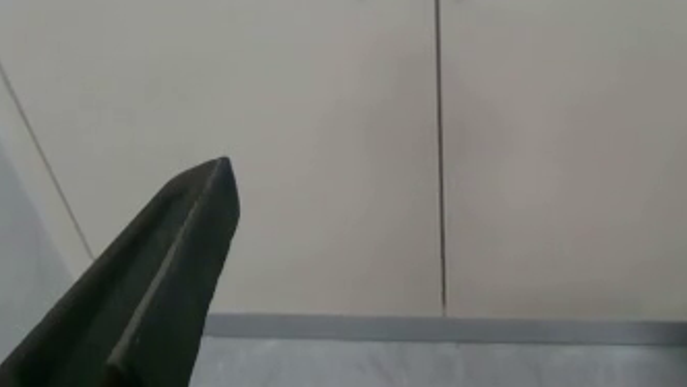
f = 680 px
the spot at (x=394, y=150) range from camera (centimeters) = 66
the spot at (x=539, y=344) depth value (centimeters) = 87
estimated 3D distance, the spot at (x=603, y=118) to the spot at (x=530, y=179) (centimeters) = 9
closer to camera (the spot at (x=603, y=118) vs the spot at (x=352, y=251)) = spot at (x=603, y=118)
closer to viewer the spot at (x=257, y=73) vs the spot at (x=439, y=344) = spot at (x=257, y=73)
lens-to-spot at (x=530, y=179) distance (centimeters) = 66
